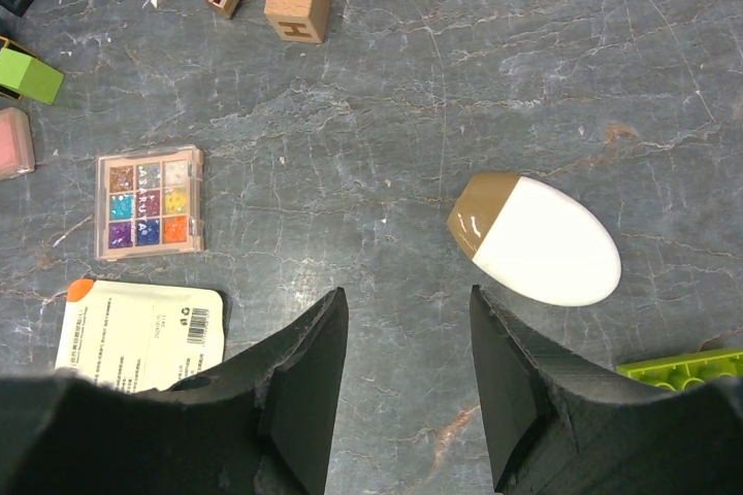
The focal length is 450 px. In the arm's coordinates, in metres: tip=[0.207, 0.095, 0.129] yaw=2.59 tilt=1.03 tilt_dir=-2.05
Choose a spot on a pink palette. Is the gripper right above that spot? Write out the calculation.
Pink palette: pixel (5, 155)
Spot straight below the gripper: (434, 304)
Error right in the image ≈ -0.295 m
Error up in the image ≈ 0.102 m
Image right, in the arm's axes = (cos(yaw), sin(yaw)) = (cos(2.59), sin(2.59)) = (-0.852, 0.524)
Image up, in the arm's axes = (-sin(yaw), cos(yaw)) = (-0.524, -0.852)
Move = error right × image right + error up × image up = -0.295 × (-0.852, 0.524) + 0.102 × (-0.524, -0.852) = (0.198, -0.241) m
Goal = tip + move = (0.207, 0.095) + (0.198, -0.241) = (0.405, -0.146) m
Distance to move = √(0.198² + (-0.241)²) = 0.312 m
Lined up (within 0.02 m)? 0.312 ≥ 0.02, so no
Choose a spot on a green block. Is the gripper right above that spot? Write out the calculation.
Green block: pixel (21, 72)
Spot straight below the gripper: (434, 304)
Error right in the image ≈ -0.273 m
Error up in the image ≈ 0.154 m
Image right, in the arm's axes = (cos(yaw), sin(yaw)) = (cos(2.59), sin(2.59)) = (-0.852, 0.524)
Image up, in the arm's axes = (-sin(yaw), cos(yaw)) = (-0.524, -0.852)
Move = error right × image right + error up × image up = -0.273 × (-0.852, 0.524) + 0.154 × (-0.524, -0.852) = (0.152, -0.274) m
Goal = tip + move = (0.207, 0.095) + (0.152, -0.274) = (0.359, -0.179) m
Distance to move = √(0.152² + (-0.274)²) = 0.313 m
Lined up (within 0.02 m)? 0.313 ≥ 0.02, so no
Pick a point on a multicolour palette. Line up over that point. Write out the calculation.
Multicolour palette: pixel (149, 224)
Spot straight below the gripper: (434, 304)
Error right in the image ≈ -0.187 m
Error up in the image ≈ 0.052 m
Image right, in the arm's axes = (cos(yaw), sin(yaw)) = (cos(2.59), sin(2.59)) = (-0.852, 0.524)
Image up, in the arm's axes = (-sin(yaw), cos(yaw)) = (-0.524, -0.852)
Move = error right × image right + error up × image up = -0.187 × (-0.852, 0.524) + 0.052 × (-0.524, -0.852) = (0.132, -0.142) m
Goal = tip + move = (0.207, 0.095) + (0.132, -0.142) = (0.339, -0.047) m
Distance to move = √(0.132² + (-0.142)²) = 0.194 m
Lined up to begin with (within 0.02 m)? 0.194 ≥ 0.02, so no
